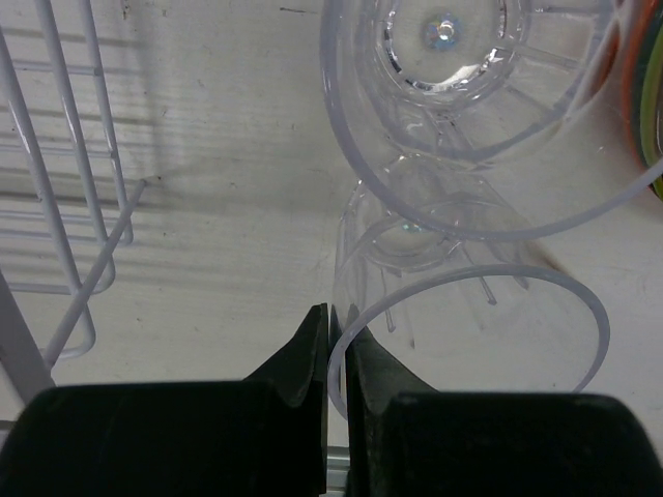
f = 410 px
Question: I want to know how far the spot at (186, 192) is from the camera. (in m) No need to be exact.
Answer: 0.19 m

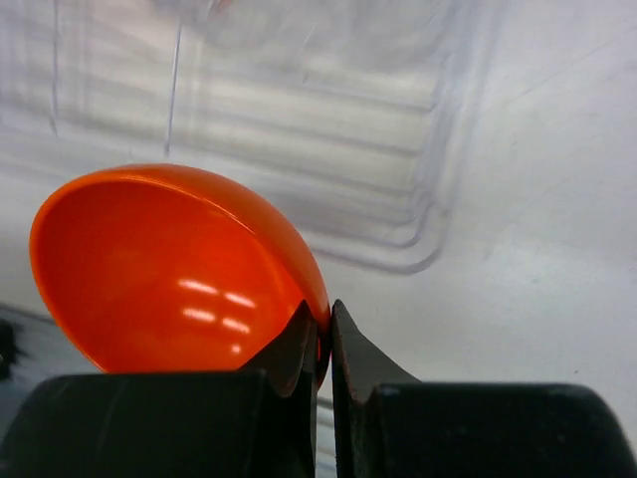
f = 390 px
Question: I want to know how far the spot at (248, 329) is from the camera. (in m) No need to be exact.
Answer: 0.18 m

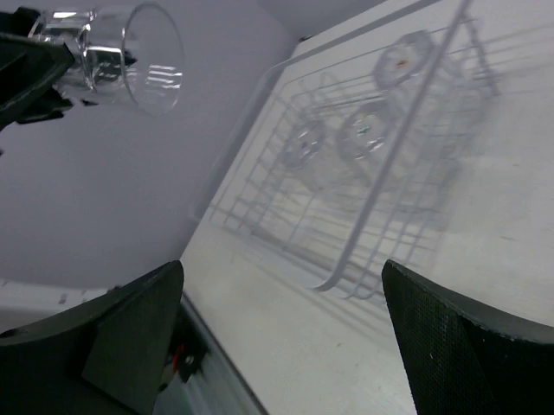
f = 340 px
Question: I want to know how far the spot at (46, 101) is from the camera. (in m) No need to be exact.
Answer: 0.29 m

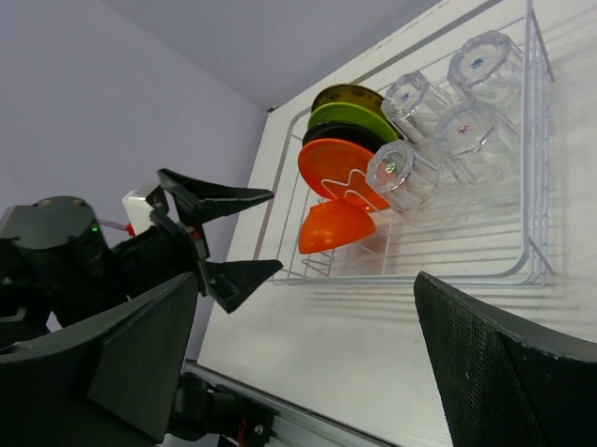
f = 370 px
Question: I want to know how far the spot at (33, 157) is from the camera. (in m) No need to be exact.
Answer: 0.76 m

